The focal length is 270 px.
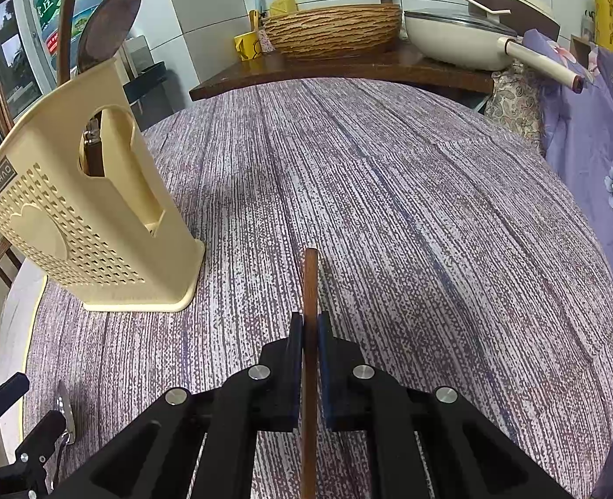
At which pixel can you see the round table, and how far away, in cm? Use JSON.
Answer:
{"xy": [396, 188], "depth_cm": 20.7}

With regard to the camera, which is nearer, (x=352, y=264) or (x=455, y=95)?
(x=352, y=264)

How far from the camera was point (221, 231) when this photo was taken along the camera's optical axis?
210 millimetres

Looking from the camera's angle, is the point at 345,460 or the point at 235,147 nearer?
the point at 345,460

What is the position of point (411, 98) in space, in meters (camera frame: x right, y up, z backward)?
(0.151, 0.218, -0.323)

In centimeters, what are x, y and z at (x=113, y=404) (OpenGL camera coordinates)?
(-13.4, -10.7, -12.7)

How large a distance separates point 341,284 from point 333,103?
0.285 metres

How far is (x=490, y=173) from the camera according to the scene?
0.202 metres

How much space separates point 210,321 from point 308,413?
0.290 ft

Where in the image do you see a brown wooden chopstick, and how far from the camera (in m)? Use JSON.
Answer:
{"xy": [310, 276], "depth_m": 0.145}

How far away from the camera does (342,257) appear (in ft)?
0.570

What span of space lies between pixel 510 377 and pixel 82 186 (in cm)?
23.2

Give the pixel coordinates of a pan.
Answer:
(462, 35)

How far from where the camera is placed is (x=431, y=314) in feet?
0.455

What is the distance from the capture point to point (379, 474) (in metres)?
0.038

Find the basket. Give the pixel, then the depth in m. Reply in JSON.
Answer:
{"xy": [90, 214], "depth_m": 0.096}

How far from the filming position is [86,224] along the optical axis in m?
0.099

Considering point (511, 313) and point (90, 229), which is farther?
point (511, 313)

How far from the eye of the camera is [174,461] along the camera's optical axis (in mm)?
41

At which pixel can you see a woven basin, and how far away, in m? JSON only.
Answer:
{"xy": [335, 30], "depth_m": 0.455}

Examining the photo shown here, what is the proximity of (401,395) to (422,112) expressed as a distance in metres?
0.338

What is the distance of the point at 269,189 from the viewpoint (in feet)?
0.759
